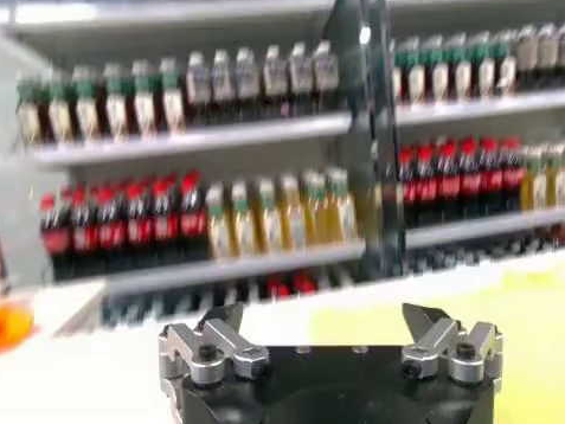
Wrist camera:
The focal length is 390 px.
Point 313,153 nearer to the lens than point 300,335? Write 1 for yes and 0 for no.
0
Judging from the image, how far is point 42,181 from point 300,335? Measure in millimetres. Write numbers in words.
Nine hundred sixty-three millimetres.
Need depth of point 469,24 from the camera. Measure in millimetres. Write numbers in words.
One thousand forty-five millimetres.
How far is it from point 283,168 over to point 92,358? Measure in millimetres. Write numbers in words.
Seven hundred sixty-one millimetres.
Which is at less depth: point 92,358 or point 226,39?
Point 92,358.
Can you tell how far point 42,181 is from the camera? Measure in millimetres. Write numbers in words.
One thousand sixty-one millimetres.
